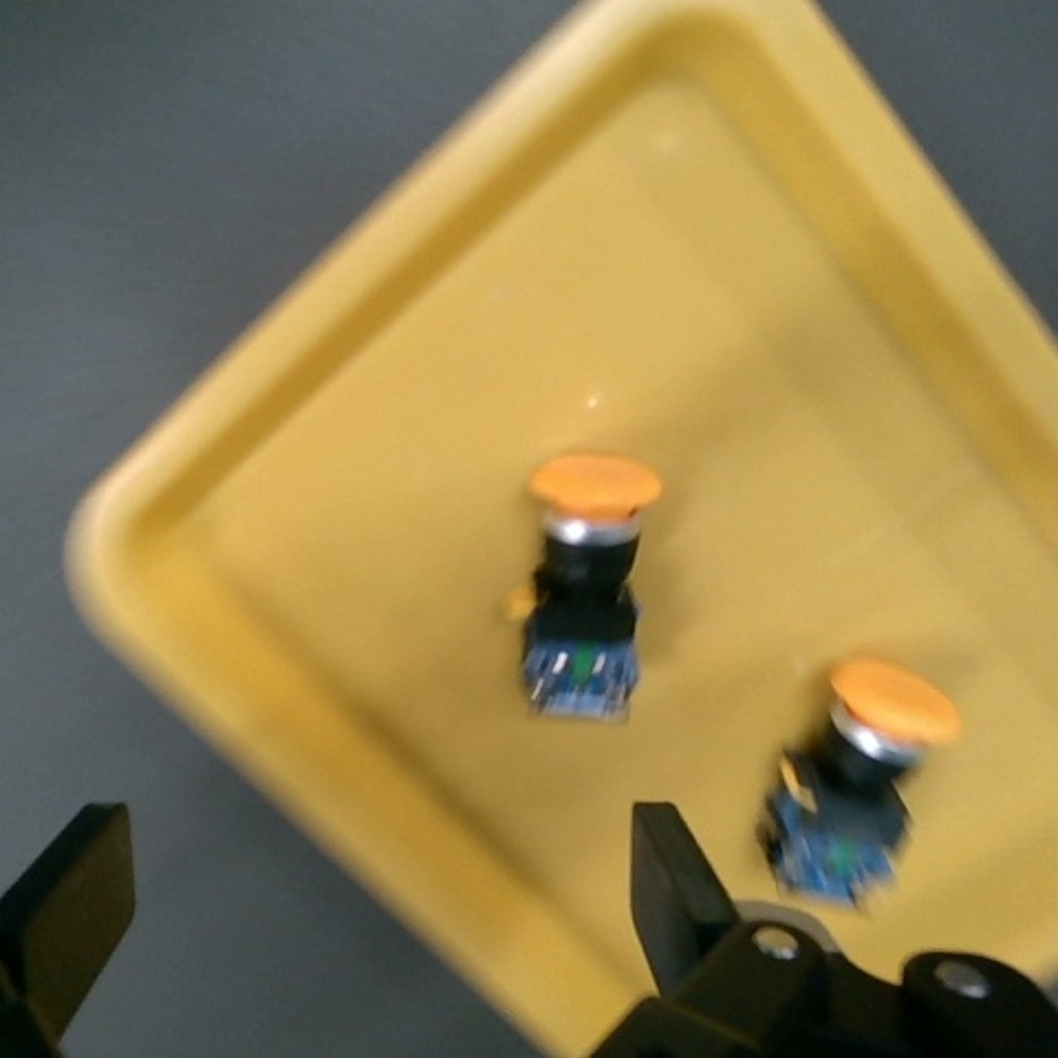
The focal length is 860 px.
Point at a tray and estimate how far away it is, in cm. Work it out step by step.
Pixel: (702, 265)
Opposite edges: (404, 918), (1021, 300)
Apparent size = √((1021 − 404)² + (918 − 300)²) = 873 px
True size ≈ 27.4 cm
Distance = focal length × true size ÷ apparent size = 860 × 27.4 ÷ 873 = 27.0 cm
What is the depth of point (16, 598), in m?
0.316
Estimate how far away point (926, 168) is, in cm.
22.9
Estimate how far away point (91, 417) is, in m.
0.294
